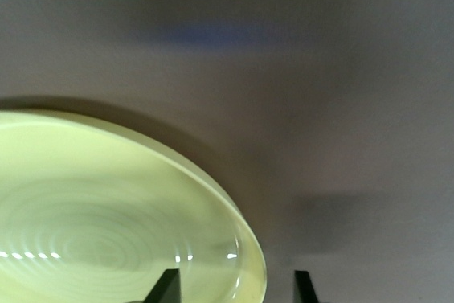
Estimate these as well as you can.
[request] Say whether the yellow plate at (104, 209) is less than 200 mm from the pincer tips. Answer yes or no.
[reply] Yes
